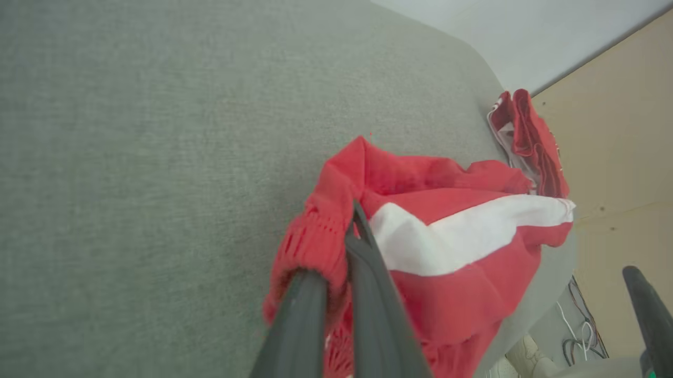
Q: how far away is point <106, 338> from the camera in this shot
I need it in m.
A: 0.10 m
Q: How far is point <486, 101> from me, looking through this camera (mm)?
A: 398 mm
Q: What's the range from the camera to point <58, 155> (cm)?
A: 11 cm
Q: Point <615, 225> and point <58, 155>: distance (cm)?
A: 159 cm
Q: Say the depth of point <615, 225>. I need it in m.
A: 1.02 m
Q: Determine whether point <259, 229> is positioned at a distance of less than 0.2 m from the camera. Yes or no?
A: yes
